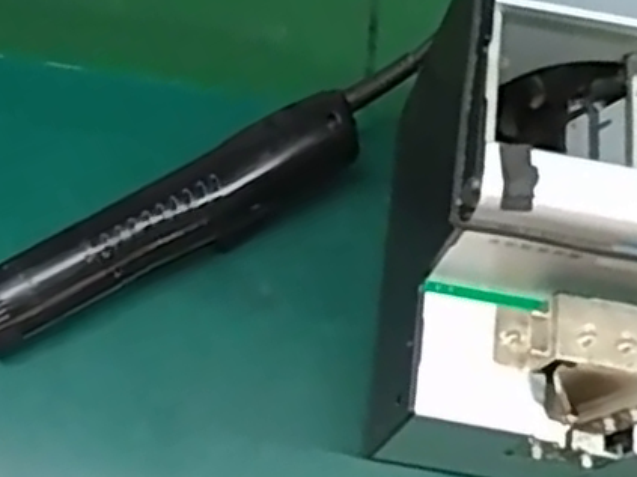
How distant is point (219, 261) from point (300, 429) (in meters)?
0.09

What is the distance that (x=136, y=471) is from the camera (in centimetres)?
40.8

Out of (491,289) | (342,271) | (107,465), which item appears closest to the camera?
(491,289)

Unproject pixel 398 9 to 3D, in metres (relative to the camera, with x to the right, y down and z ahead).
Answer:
(0.044, -0.129, 0.542)

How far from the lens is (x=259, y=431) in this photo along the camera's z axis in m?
0.42

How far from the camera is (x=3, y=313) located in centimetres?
38.9

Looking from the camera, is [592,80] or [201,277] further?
[201,277]

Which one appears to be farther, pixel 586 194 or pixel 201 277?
pixel 201 277

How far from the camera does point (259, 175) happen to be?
0.43 metres

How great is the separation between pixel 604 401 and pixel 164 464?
0.619 ft

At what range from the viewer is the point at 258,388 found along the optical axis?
1.399ft

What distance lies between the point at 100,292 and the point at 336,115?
13.6 centimetres

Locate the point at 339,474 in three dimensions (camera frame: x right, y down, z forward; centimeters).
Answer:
(0.9, 10.6, 41.4)

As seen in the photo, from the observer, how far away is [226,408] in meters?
0.42

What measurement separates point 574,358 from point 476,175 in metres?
0.08

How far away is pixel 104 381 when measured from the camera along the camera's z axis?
0.42 meters

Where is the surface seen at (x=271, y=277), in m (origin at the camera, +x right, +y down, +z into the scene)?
(-0.023, 0.019, 0.448)

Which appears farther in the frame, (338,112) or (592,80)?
(338,112)

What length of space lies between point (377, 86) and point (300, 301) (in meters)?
0.11

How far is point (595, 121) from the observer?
37.7 cm

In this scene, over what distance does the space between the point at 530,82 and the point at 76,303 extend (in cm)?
21.5

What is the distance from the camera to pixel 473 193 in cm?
31.8

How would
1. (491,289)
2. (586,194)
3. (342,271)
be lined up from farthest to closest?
(342,271) → (491,289) → (586,194)
